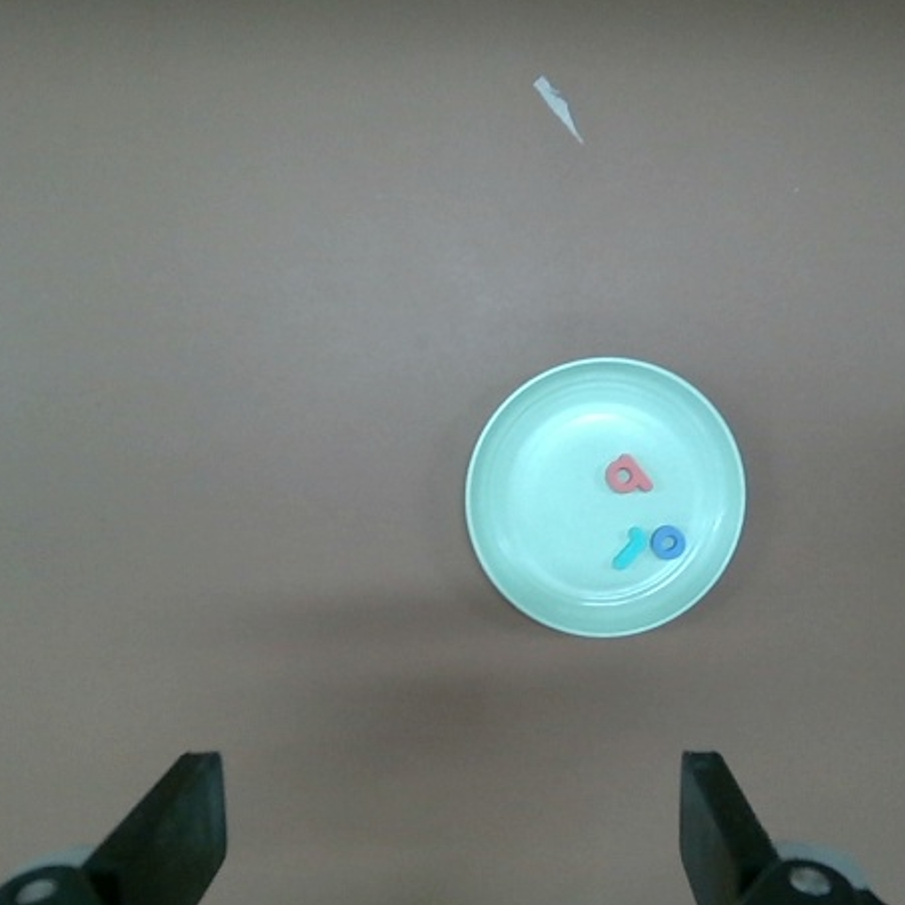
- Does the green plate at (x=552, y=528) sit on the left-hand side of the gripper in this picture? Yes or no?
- no
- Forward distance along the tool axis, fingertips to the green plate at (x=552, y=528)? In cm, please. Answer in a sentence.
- Along where the gripper points, the separation between its tips and the green plate at (x=552, y=528) is 39.7cm.
